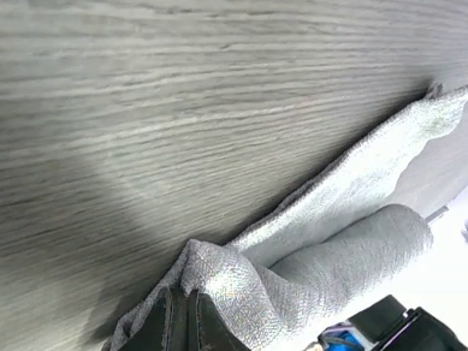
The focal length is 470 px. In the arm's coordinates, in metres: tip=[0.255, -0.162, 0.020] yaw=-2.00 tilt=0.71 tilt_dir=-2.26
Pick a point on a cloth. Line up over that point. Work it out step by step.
Cloth: at (321, 259)
Spot straight below the gripper: (167, 275)
Offset right in the image ≈ 0.072 m
Offset up in the image ≈ -0.049 m (as if seen from straight overhead; perspective puts the point's pixel above the landing spot)
Image right, in the arm's axes = (cos(yaw), sin(yaw)) = (cos(-2.00), sin(-2.00)) = (-0.416, -0.909)
Image up, in the arm's axes = (-sin(yaw), cos(yaw)) = (0.909, -0.416)
Move = offset right * image right + offset up * image up = 0.072 * (-0.416, -0.909) + (-0.049) * (0.909, -0.416) = (-0.074, -0.045) m
Goal = tip + move = (0.255, -0.162) + (-0.074, -0.045) = (0.181, -0.207) m
Length of the move = sqrt((-0.074)^2 + (-0.045)^2) = 0.087 m
Lined up before moving (within 0.02 m)? 0.087 >= 0.02, so no
